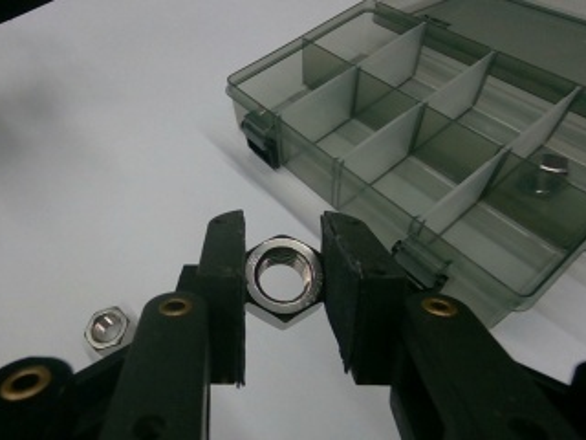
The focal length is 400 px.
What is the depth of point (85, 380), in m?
0.064
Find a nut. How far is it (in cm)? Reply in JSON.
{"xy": [110, 323], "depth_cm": 20.1}
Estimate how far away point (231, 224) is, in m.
0.099
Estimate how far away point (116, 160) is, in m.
0.279
